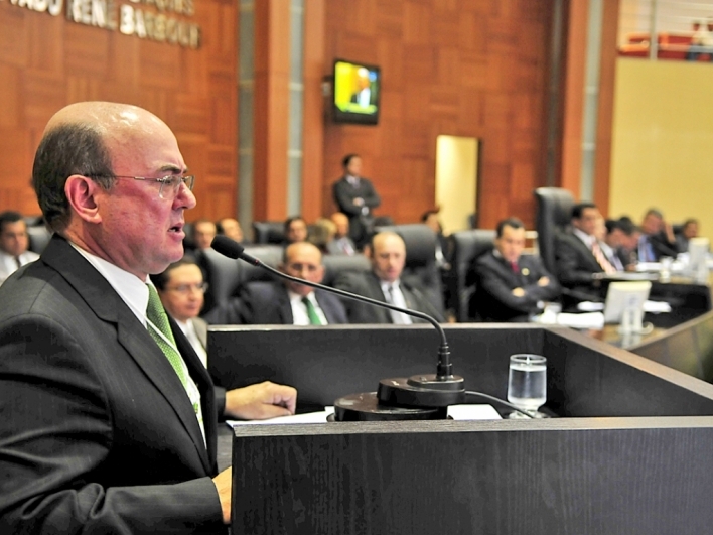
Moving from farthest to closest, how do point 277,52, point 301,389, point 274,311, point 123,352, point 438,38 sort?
1. point 438,38
2. point 277,52
3. point 274,311
4. point 301,389
5. point 123,352

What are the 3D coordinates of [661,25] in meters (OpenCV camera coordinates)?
(4.21, -3.34, 11.63)

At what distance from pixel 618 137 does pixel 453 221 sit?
101 inches

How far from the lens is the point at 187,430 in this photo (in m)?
1.10

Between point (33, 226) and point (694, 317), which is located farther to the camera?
point (33, 226)

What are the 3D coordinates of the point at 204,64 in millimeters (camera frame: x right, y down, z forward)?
(-1478, -1974, 8230)

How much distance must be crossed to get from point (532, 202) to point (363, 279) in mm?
7151

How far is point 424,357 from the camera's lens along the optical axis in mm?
1582

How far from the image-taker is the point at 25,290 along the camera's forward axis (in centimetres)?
106

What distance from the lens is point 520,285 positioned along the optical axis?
5.52 m

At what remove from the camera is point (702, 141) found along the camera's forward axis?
1162cm

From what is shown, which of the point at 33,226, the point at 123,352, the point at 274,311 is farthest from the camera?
the point at 33,226

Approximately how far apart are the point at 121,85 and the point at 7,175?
1394 mm

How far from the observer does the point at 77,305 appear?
42.6 inches

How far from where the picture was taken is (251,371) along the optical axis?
5.28 ft

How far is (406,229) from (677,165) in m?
7.87

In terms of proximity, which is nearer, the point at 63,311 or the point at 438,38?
the point at 63,311

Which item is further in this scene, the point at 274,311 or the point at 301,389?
the point at 274,311

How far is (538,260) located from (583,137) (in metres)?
5.25

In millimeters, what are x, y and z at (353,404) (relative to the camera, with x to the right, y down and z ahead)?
(-4, 205, 1261)

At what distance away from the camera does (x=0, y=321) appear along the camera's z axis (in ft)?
3.25

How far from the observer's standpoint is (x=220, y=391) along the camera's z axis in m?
1.55

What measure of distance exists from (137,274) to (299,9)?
770 centimetres
